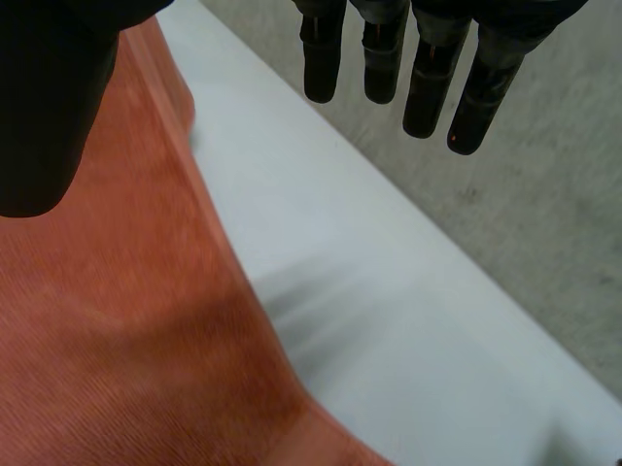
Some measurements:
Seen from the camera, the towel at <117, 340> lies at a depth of 22.4 cm.
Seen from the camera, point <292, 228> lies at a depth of 39.2 cm.
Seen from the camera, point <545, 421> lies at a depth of 38.2 cm.
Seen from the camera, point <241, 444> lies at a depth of 21.7 cm.
